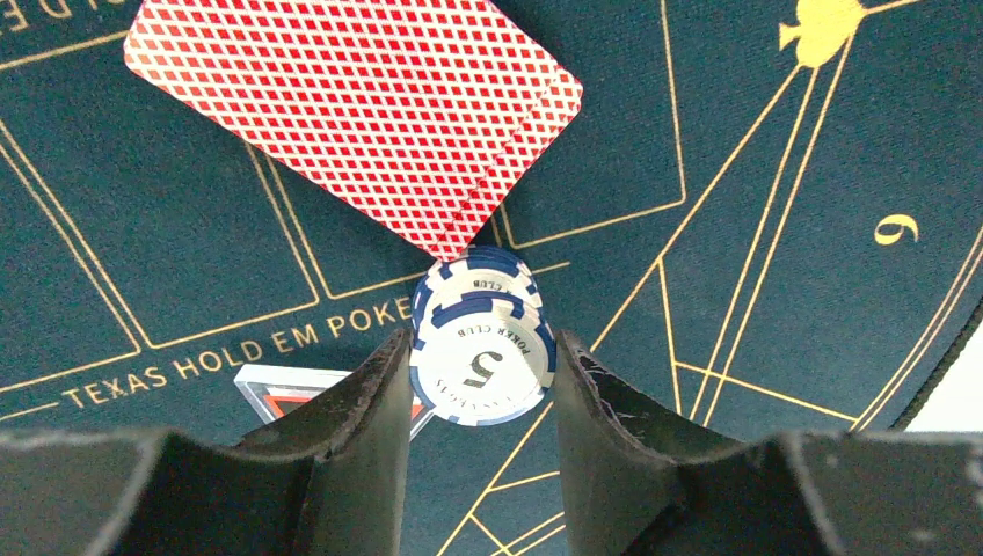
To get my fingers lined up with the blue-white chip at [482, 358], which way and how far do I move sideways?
Left 0.001 m.

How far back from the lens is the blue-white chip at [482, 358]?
0.133 m.

